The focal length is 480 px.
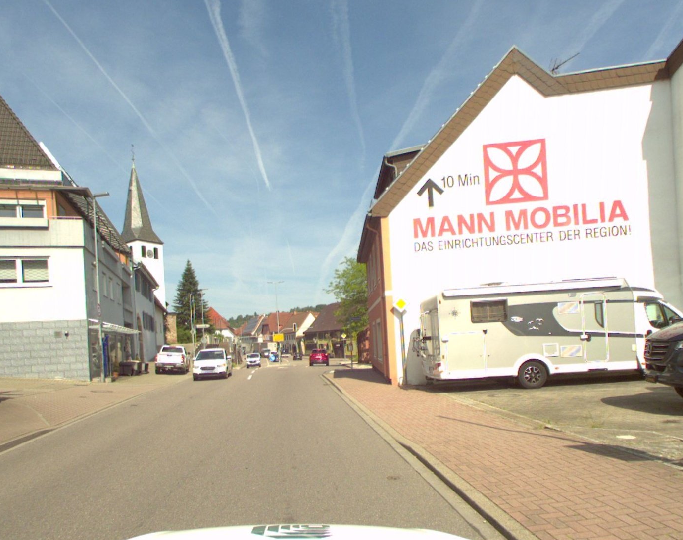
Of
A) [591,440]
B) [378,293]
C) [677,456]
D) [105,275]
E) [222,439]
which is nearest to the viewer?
[677,456]

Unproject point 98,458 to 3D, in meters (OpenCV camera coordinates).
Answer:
(-3.55, 2.67, 6.31)

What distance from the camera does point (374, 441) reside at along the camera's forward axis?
728 centimetres

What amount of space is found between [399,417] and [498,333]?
17.5 feet

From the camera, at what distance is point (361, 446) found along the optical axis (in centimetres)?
691

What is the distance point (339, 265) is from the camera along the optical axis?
41.6m

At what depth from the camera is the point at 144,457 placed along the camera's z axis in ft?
20.0

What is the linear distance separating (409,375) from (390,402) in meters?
4.13

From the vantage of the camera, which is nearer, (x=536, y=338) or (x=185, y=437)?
(x=185, y=437)

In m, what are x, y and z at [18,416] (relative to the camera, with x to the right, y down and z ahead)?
(-7.94, 3.47, 10.54)

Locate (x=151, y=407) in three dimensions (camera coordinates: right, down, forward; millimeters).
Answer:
(-5203, 3665, 12161)

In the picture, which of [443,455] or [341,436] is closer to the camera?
[443,455]

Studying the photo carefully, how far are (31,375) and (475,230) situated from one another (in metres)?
18.2

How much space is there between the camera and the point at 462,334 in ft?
44.7

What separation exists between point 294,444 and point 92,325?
17060mm

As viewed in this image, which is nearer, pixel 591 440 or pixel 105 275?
pixel 591 440

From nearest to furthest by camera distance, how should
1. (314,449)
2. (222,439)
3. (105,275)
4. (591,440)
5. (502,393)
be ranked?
(591,440)
(314,449)
(222,439)
(502,393)
(105,275)

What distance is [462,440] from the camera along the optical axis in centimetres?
664

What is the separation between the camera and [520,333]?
44.9 feet

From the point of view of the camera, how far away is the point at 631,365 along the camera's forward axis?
31.0 ft

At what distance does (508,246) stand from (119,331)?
712 inches

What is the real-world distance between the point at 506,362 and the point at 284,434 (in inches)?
308

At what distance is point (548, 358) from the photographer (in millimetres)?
13613
